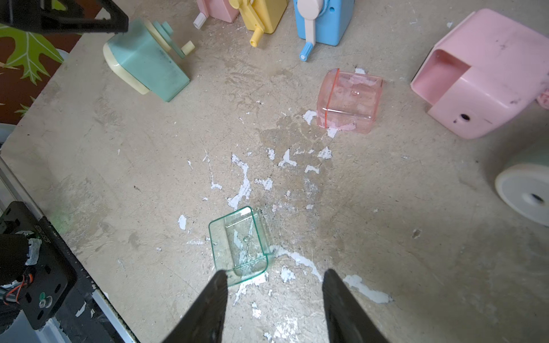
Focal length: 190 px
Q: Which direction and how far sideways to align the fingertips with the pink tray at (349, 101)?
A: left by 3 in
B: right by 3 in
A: B
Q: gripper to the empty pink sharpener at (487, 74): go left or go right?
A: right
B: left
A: A
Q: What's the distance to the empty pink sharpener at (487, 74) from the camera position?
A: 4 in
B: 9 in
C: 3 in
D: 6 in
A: D
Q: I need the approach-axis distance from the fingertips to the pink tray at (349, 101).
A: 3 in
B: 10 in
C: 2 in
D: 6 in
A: D
